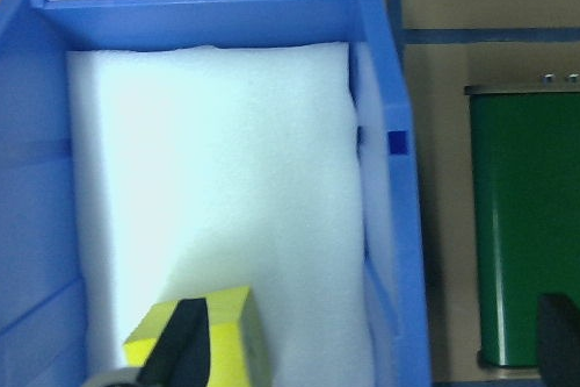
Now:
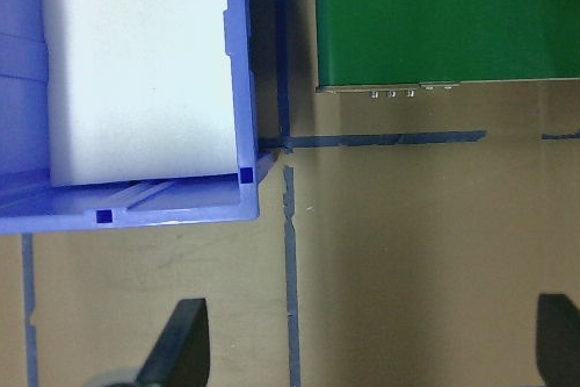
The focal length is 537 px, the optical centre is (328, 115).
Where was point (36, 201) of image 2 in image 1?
out of view
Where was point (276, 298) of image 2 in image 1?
out of view
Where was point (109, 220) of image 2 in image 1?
out of view
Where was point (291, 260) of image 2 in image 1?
out of view
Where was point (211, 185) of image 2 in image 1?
out of view
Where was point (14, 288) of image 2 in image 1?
out of view
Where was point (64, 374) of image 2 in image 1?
out of view
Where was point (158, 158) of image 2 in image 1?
out of view
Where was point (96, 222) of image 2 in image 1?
out of view
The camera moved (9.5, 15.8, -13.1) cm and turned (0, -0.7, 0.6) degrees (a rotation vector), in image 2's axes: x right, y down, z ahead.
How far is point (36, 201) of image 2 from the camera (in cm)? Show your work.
In image 1: out of view, so can't triangulate
Depth ≈ 40.0 cm
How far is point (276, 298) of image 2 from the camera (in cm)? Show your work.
In image 1: out of view, so can't triangulate
Depth ≈ 48.9 cm
